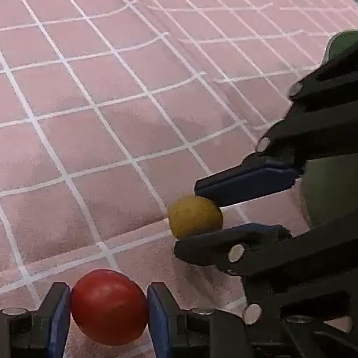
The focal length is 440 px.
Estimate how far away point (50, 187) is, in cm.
21.9
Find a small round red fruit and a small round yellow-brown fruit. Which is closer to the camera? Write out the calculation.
Small round red fruit: pixel (109, 307), depth ≈ 15.2 cm
Small round yellow-brown fruit: pixel (194, 216), depth ≈ 19.7 cm
Depths: 15.2 < 19.7
Answer: small round red fruit
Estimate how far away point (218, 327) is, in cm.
10.2
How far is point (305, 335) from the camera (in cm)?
9.2
